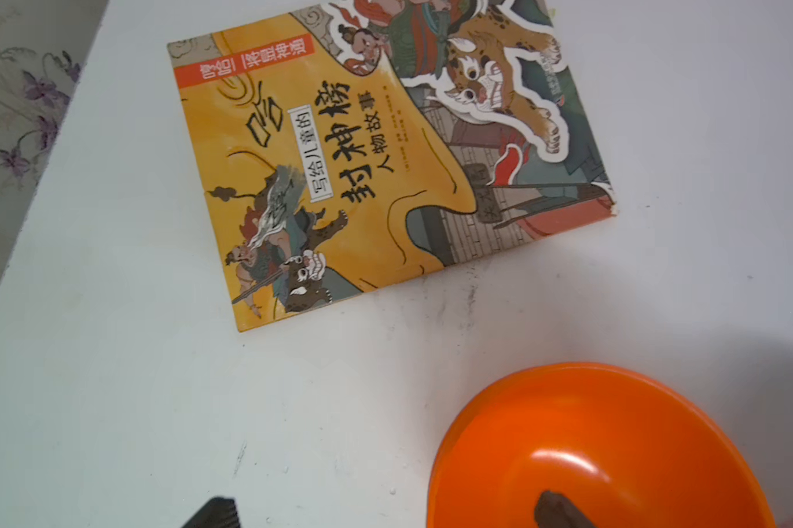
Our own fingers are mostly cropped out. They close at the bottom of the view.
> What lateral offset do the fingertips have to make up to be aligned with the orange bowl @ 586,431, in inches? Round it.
That's 3 in to the right.
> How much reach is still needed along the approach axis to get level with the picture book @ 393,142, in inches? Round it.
Looks like 7 in.
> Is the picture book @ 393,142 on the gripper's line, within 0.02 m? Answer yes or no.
no
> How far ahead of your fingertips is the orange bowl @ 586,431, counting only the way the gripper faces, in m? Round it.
It's 0.06 m.
